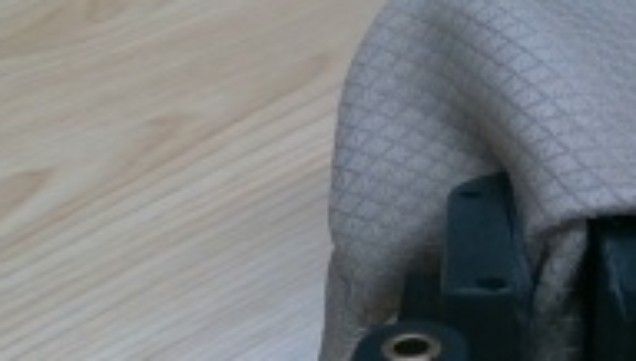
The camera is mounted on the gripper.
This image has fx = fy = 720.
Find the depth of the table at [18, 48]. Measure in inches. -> 9.4 inches
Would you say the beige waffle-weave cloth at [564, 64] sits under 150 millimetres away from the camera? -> yes
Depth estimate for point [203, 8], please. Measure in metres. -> 0.247 metres
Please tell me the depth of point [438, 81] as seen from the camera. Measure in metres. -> 0.104 metres
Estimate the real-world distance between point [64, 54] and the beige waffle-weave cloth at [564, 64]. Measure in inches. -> 7.1 inches
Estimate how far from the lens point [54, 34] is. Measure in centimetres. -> 24.2 centimetres
